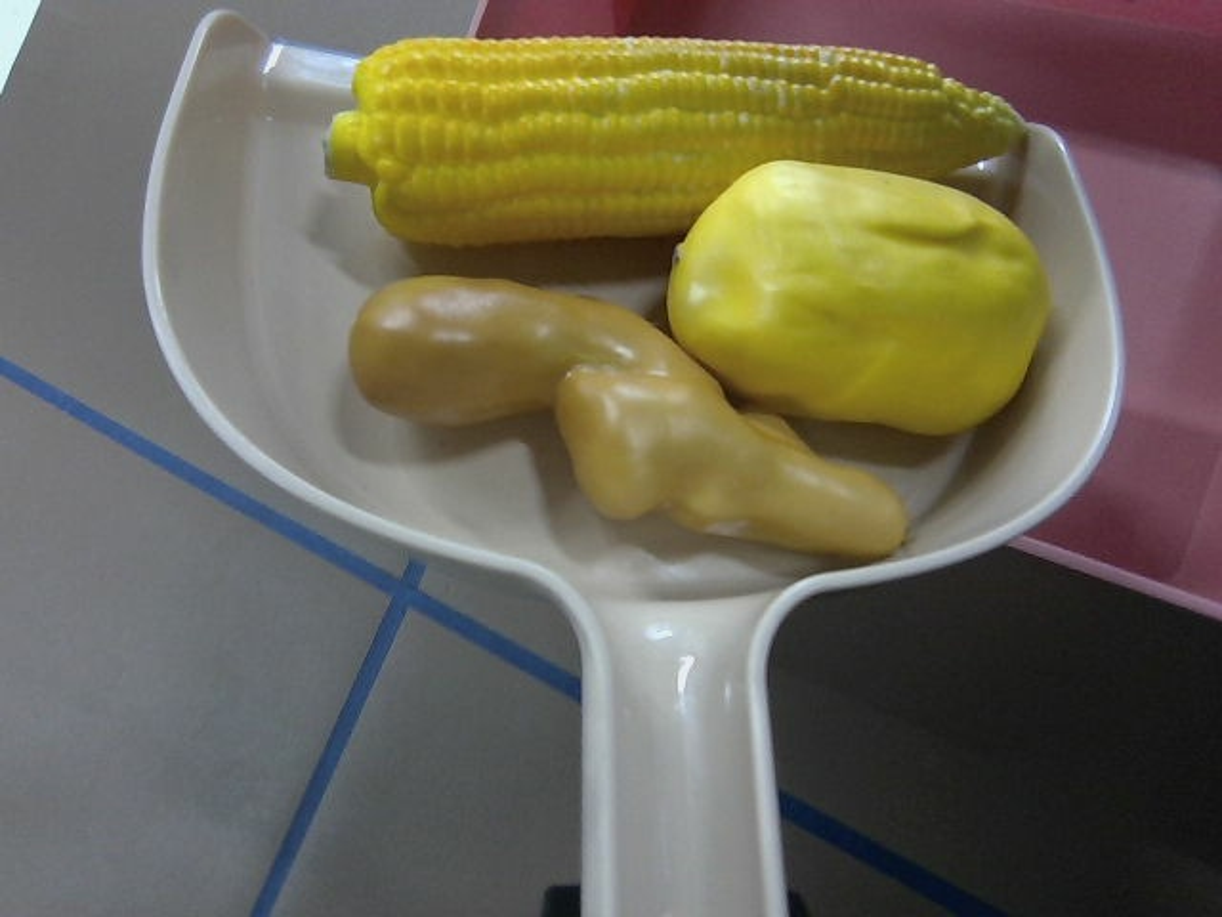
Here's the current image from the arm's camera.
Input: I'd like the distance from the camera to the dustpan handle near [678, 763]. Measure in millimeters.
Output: 150
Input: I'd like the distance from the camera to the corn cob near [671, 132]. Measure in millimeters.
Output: 217
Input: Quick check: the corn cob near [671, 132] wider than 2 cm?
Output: Yes.
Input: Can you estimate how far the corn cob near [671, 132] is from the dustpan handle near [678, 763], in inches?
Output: 5.8
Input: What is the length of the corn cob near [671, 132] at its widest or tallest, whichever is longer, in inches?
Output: 7.0
